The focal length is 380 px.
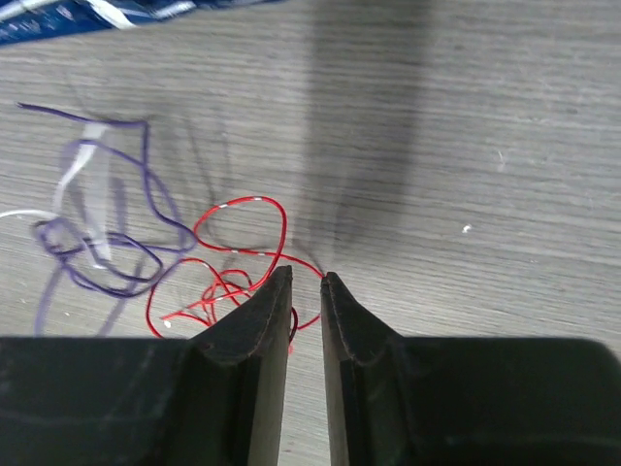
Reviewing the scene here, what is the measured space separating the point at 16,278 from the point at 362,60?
251mm

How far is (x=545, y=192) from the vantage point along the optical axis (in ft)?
0.390

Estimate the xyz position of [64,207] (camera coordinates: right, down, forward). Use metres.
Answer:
(-0.122, -0.012, 0.185)

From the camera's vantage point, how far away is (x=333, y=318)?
3.72 inches

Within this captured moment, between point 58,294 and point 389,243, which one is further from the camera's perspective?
point 58,294

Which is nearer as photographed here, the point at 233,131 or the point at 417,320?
the point at 233,131

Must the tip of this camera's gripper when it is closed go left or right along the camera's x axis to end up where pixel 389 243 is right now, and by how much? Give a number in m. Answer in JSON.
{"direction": "right", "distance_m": 0.033}

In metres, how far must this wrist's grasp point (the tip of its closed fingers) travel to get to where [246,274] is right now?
0.039

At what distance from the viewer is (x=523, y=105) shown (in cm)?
10.6

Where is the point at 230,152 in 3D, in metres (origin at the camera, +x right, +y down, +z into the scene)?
(-0.030, -0.030, 0.141)

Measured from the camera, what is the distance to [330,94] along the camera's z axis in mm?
119

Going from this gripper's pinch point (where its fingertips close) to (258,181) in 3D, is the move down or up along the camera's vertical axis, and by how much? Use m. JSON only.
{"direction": "up", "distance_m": 0.038}

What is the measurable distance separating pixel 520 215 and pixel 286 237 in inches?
3.41

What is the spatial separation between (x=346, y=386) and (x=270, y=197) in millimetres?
107

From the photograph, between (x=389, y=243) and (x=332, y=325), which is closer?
(x=332, y=325)

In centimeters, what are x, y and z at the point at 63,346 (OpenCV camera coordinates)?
(-2.3, 1.0, 3.4)

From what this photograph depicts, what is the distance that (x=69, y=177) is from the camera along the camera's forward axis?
171 mm

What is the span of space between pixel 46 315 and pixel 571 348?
0.304m

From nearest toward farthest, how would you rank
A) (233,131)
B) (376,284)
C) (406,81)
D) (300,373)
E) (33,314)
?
(406,81), (233,131), (376,284), (300,373), (33,314)

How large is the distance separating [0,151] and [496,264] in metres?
0.220

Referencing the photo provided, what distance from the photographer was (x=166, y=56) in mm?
126

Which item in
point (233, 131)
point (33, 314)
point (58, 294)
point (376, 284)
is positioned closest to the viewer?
point (233, 131)

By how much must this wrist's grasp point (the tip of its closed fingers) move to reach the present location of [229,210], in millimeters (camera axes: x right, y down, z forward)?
(-31, -27, 8)

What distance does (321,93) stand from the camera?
11.9 centimetres

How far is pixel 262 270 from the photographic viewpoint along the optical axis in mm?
173

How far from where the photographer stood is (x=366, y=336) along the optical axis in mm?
82

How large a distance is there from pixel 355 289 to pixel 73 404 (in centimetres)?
14.0
